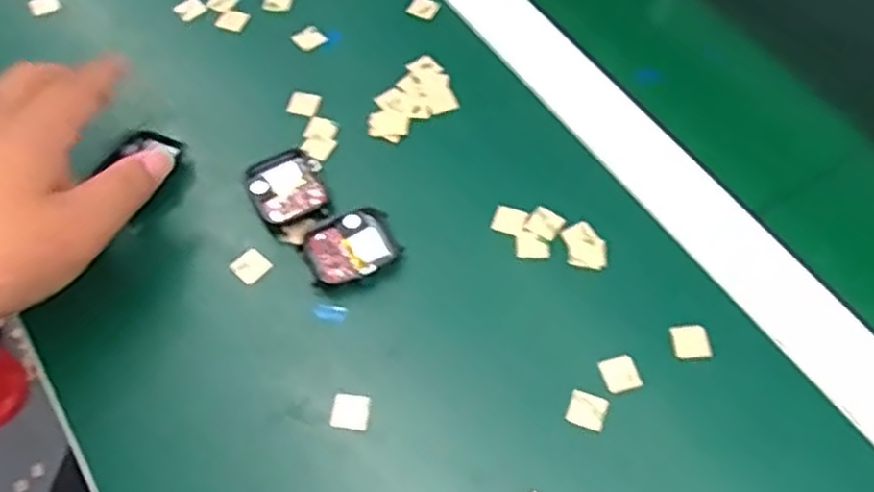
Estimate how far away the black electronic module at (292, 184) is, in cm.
40.7
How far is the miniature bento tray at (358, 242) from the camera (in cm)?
38.9
